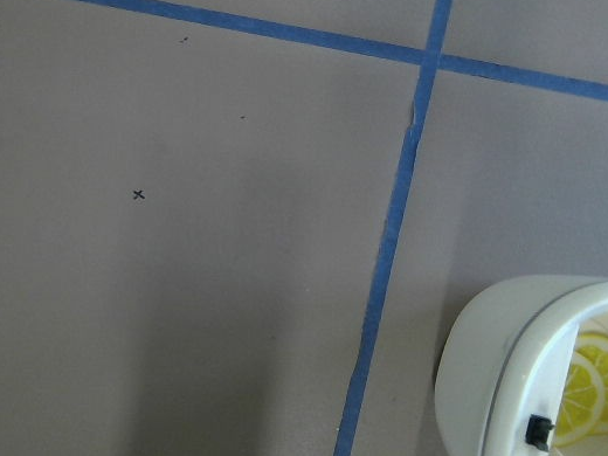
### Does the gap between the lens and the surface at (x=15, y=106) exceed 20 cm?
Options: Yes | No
Yes

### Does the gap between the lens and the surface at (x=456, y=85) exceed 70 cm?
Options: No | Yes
No

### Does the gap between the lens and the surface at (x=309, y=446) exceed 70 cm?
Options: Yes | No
No

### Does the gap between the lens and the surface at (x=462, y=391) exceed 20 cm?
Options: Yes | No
Yes

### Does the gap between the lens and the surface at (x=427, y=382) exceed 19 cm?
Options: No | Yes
Yes

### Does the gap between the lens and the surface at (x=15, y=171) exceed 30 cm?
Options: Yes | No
Yes

